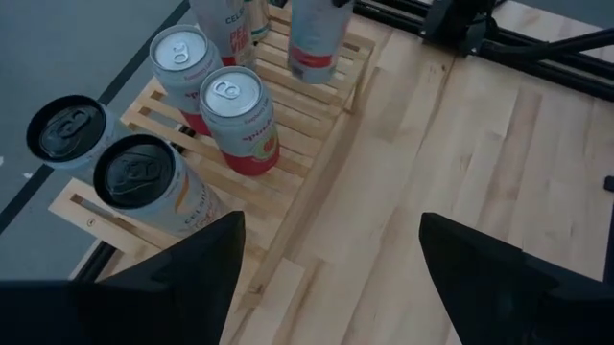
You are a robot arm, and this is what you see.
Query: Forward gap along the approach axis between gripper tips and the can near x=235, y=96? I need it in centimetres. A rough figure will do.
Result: 18 cm
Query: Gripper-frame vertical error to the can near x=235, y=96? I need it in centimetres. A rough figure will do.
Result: Up by 3 cm
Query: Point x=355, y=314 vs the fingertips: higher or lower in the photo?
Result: Lower
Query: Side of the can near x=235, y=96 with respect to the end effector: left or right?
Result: Left
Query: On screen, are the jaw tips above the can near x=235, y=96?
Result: No
